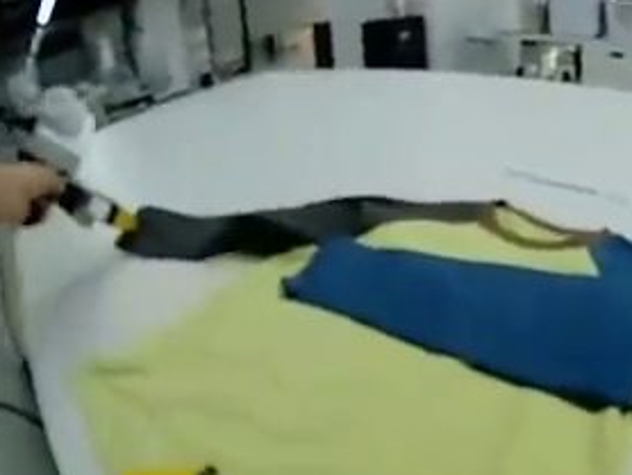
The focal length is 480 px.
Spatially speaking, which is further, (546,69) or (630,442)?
(546,69)

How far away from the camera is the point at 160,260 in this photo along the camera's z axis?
0.553 m

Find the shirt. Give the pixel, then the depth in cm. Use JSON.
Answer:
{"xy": [392, 467], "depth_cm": 23.9}

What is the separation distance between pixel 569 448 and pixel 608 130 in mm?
637

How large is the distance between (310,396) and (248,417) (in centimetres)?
4.4

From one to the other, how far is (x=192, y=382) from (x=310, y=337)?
0.099 m

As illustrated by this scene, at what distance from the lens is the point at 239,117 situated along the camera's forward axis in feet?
4.054

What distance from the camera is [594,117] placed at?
74.0 centimetres

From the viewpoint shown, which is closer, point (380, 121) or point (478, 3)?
point (380, 121)

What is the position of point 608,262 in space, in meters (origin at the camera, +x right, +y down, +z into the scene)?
(0.241, 0.021, 0.345)

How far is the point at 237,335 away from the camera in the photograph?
38.5 cm

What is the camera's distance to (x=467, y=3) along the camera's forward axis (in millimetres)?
2896

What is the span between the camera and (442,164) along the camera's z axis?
0.630 meters

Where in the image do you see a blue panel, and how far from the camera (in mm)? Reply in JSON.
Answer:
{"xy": [483, 307], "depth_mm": 333}

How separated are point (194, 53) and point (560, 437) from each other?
648.0 cm

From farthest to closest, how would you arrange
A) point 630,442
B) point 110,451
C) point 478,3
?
point 478,3 → point 110,451 → point 630,442

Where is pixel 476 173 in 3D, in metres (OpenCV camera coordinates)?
(0.202, -0.083, 0.584)

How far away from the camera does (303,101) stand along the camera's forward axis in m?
1.246

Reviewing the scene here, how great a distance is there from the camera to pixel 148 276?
0.522 metres
